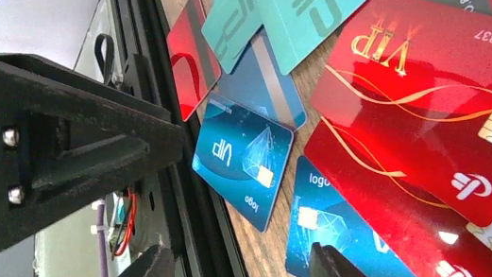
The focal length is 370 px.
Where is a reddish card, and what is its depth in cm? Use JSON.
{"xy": [195, 67], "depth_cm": 25.9}
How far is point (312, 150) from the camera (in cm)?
16.2
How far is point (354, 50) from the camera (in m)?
0.149
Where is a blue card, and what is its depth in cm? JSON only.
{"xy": [242, 150], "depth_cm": 20.5}
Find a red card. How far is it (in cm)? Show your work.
Position in the image: (429, 81)
Endpoints: (396, 178), (484, 15)
Size in the image = sqrt((484 - 396)^2 + (178 - 15)^2) = 185 px
True size: about 5.7 cm
Depth = focal length * true size / size in the image = 370 * 5.7 / 185 = 11.4 cm
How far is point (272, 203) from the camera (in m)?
0.180
